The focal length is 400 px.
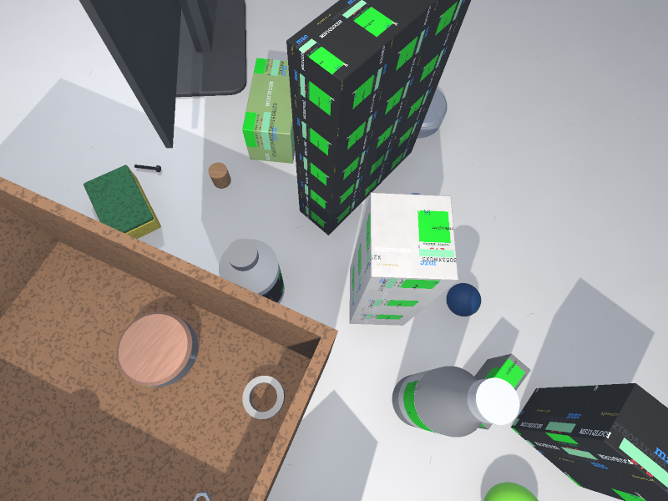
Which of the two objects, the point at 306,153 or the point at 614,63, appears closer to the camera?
the point at 306,153

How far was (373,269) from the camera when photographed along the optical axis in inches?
12.56

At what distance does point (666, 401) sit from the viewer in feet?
1.644

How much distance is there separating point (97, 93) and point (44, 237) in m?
0.255

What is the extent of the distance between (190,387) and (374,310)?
0.241 metres

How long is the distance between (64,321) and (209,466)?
0.833 feet

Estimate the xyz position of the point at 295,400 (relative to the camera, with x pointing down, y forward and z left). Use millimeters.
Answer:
(103, 276, 27)

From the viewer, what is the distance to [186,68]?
2.089 feet

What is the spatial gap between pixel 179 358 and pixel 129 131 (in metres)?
0.362

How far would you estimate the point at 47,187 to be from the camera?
1.851ft

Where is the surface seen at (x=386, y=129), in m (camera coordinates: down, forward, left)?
(-0.133, 0.439, -0.057)

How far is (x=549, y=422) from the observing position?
1.368 feet

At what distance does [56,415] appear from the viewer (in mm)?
461

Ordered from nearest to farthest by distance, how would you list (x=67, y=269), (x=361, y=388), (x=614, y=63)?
1. (x=361, y=388)
2. (x=67, y=269)
3. (x=614, y=63)

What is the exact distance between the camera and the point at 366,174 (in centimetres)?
50.2

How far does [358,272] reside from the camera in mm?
421

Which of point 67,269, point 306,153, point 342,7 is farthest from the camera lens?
point 67,269

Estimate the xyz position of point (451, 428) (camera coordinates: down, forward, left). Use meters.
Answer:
(0.149, 0.335, -0.098)

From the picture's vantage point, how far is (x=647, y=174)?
61.9 centimetres

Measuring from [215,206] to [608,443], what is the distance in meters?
0.508

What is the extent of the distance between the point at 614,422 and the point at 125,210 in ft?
1.879

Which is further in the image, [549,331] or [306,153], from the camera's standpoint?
[549,331]

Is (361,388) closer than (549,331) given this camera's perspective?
Yes
